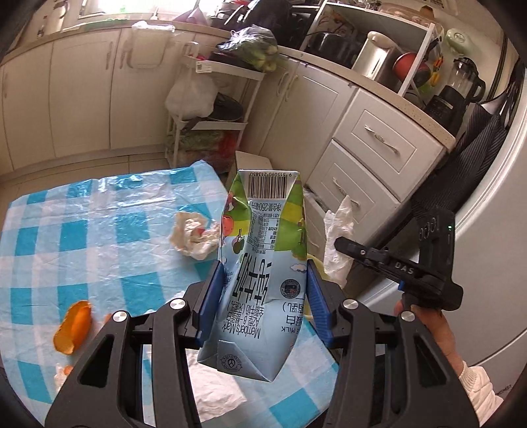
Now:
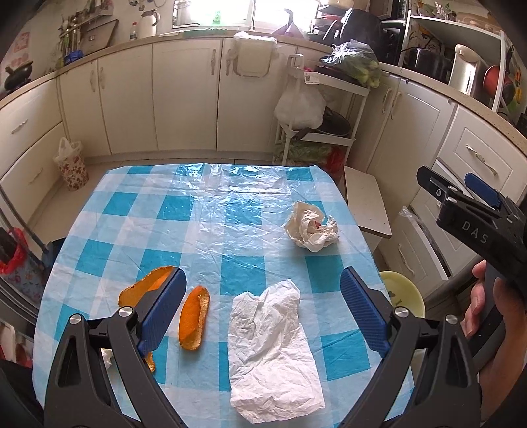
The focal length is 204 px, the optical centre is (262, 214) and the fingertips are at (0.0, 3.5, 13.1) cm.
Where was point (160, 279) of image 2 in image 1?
[77, 315]
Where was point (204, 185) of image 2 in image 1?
[94, 205]
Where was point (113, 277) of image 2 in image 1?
[42, 322]
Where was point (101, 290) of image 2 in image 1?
[37, 337]
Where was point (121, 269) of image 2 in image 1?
[45, 312]
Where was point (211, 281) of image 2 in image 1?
[118, 306]
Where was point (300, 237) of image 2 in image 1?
[185, 247]
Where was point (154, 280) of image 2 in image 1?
[73, 318]
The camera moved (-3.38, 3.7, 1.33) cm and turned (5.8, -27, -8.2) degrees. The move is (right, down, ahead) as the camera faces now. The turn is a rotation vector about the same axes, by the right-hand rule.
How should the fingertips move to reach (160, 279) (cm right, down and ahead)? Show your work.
In image 1: (77, 315)
Lens distortion: too large to triangulate
Depth: about 19.8 cm
Right of the camera: about -11.4 cm
Down from the camera: about 7.3 cm
Offset = (right, down, depth) - fingertips = (-11.4, 7.3, 19.8) - (0.0, 3.5, 13.1) = (-11.4, 3.8, 6.7) cm
Would the fingertips close on that exact spot? no
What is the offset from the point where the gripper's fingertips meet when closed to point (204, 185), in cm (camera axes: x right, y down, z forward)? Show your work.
In image 1: (94, 205)
Lens distortion: too large to triangulate
Depth: about 35.0 cm
Right of the camera: about -10.3 cm
Down from the camera: about -5.1 cm
Offset = (right, down, depth) - fingertips = (-10.3, -5.1, 35.0) - (0.0, 3.5, 13.1) = (-10.3, -8.6, 21.9) cm
Would the fingertips close on that exact spot? no
